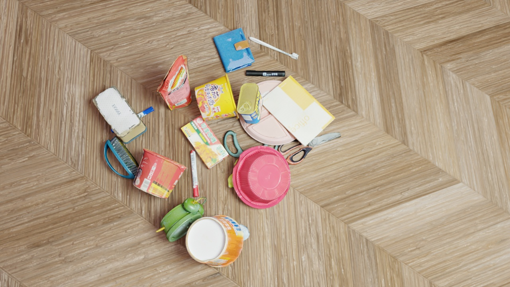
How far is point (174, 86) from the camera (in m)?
1.052
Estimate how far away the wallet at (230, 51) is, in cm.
122.3
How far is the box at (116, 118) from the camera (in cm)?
111.4
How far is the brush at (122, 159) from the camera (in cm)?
110.1
